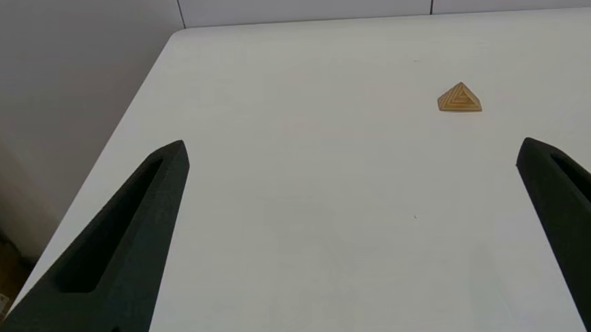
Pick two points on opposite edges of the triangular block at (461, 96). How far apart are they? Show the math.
Real size ≈ 4.0 cm
Edge pixels: (440, 96), (476, 96)
Size in the image = 476 − 440 = 36 px
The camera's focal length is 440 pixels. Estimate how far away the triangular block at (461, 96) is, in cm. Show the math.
Depth = focal length × real size ÷ size in the image = 440 × 4.0 ÷ 36 = 48.9 cm
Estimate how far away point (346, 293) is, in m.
0.328
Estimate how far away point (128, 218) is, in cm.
9.5
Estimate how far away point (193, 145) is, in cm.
47.0
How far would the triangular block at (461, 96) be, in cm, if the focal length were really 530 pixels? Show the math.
Depth = focal length × real size ÷ size in the image = 530 × 4.0 ÷ 36 = 58.9 cm
